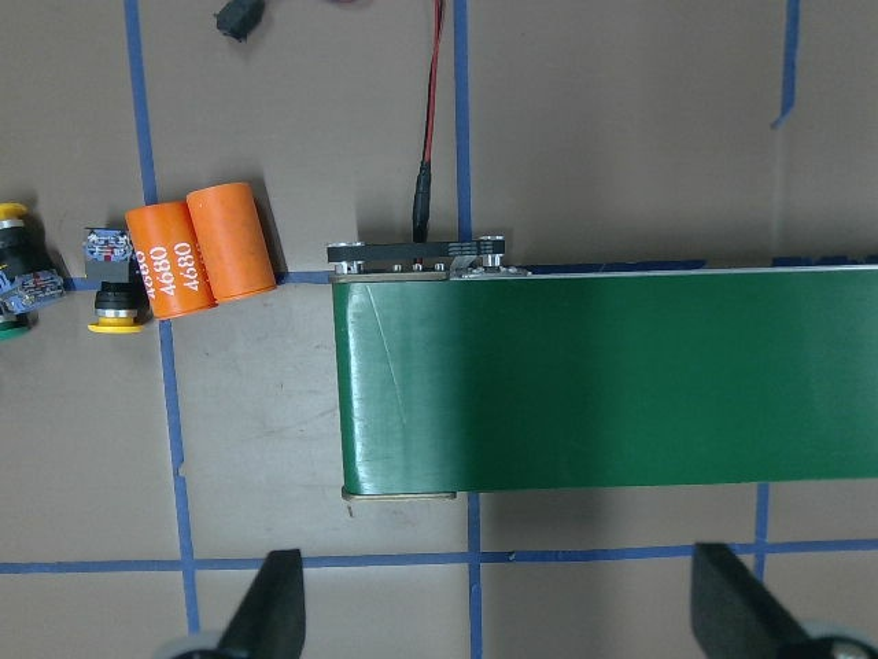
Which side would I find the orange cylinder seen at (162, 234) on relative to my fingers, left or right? left
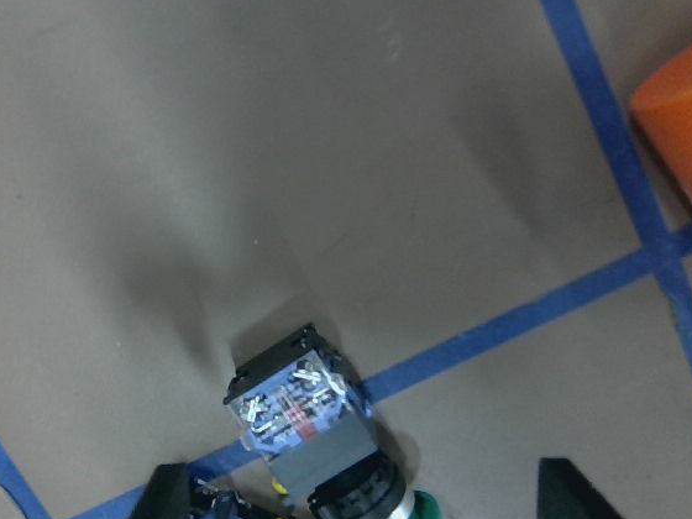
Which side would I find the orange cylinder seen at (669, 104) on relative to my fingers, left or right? right
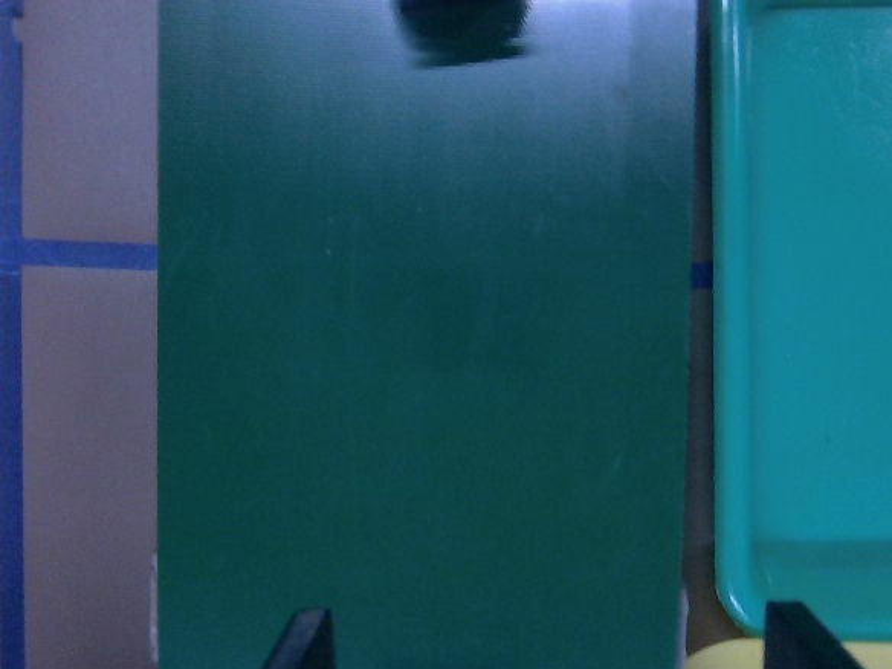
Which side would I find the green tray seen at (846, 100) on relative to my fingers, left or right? right
